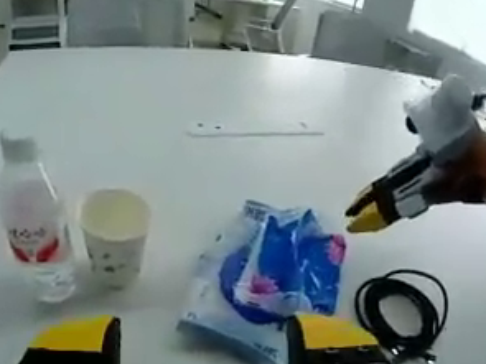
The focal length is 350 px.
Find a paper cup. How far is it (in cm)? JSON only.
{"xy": [116, 214], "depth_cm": 33.2}
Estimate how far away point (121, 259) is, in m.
0.304
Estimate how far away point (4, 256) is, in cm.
33.8
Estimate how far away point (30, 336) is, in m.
0.266
